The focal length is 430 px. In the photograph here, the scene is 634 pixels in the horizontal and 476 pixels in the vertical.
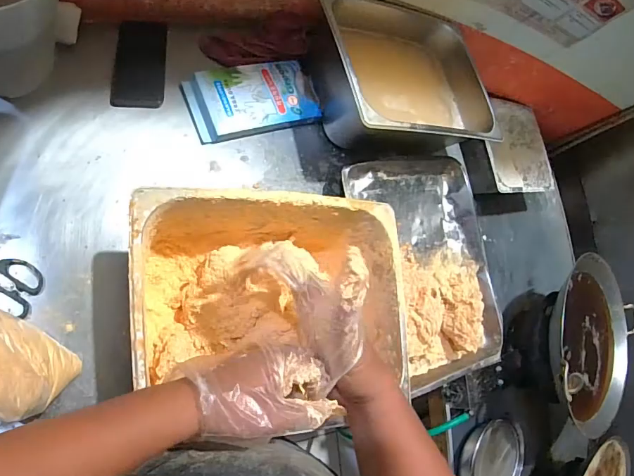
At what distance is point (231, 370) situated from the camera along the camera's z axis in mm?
344

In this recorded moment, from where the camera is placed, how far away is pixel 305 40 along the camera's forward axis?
2.344ft

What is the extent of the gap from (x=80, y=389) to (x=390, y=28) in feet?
2.535

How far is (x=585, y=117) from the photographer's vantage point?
125.3cm

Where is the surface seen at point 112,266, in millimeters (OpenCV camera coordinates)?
(-263, 31, 513)

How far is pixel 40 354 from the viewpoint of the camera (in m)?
0.376

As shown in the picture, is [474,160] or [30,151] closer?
[30,151]

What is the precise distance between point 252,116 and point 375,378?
1.413ft

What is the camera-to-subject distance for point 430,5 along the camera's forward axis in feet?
2.383

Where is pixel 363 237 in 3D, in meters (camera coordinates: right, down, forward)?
(0.062, -0.001, 0.577)

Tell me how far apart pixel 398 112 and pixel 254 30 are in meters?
0.280

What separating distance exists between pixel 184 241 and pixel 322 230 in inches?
7.10

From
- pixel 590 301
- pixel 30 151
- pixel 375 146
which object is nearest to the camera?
pixel 30 151

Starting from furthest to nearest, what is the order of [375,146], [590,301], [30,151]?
[590,301]
[375,146]
[30,151]

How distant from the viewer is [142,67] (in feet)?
1.929

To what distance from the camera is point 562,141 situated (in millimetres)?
1359

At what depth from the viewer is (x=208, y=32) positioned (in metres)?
0.650

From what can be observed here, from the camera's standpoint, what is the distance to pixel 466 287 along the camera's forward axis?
73.2 cm

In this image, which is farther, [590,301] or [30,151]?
[590,301]

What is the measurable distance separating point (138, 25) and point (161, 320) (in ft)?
1.540

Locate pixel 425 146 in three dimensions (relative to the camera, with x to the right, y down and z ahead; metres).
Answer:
(0.214, -0.182, 0.815)

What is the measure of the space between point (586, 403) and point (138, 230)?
114.9 centimetres
